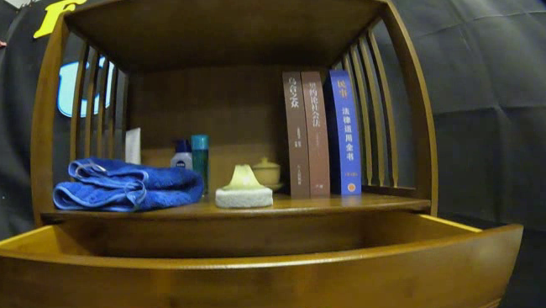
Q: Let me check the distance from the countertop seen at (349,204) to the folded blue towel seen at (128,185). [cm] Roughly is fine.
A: Looks like 28cm.
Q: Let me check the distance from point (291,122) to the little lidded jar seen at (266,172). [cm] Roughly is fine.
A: Looks like 13cm.
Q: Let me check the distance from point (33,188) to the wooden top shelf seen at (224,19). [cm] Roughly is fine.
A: Looks like 45cm.
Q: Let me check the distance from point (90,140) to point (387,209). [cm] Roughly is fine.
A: Looks like 50cm.
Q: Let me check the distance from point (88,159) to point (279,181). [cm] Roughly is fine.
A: Looks like 38cm.
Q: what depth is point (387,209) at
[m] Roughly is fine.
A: About 0.32m from the camera.
